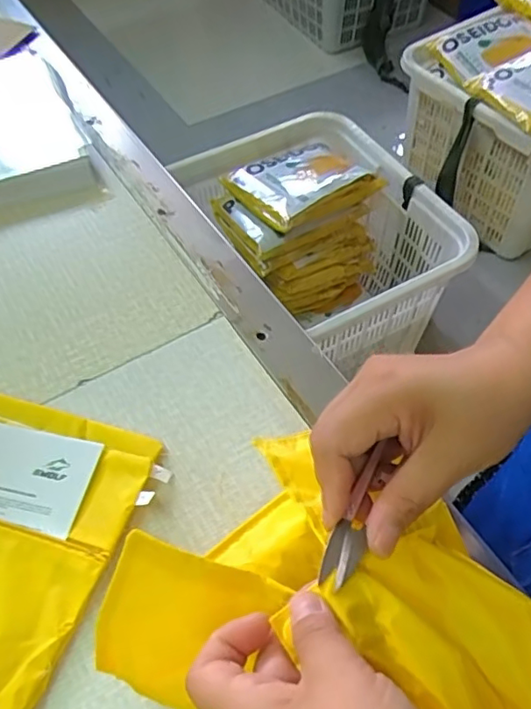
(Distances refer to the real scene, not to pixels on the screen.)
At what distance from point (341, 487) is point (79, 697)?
217 millimetres

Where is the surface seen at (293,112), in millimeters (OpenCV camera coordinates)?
(126, -1066, 2603)

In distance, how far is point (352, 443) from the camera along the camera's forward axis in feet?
0.835

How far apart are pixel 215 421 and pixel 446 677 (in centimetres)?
24.9

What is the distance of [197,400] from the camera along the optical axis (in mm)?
447

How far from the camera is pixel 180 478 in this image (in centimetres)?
40.7

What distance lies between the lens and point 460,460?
25.1 cm

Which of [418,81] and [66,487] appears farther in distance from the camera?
[418,81]

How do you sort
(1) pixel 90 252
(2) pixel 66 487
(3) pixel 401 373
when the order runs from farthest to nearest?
(1) pixel 90 252 → (2) pixel 66 487 → (3) pixel 401 373

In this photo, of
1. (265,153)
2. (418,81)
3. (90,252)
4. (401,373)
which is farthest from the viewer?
(418,81)

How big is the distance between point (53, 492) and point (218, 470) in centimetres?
11.6

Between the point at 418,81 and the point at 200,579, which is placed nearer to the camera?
the point at 200,579

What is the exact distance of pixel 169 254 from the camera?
1.789ft

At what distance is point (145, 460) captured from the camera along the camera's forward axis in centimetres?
40.2

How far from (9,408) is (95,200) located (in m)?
0.257

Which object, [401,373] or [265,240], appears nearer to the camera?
[401,373]

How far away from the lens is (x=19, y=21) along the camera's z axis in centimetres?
77.9

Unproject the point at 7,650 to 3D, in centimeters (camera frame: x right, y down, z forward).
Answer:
(-15.5, 17.7, 33.3)

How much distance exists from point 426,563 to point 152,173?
0.483 metres

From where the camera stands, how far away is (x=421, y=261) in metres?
1.363

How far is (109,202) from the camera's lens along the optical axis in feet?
1.942

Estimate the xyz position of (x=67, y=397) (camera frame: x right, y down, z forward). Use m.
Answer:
(-0.156, 0.034, 0.451)

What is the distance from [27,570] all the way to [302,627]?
220mm
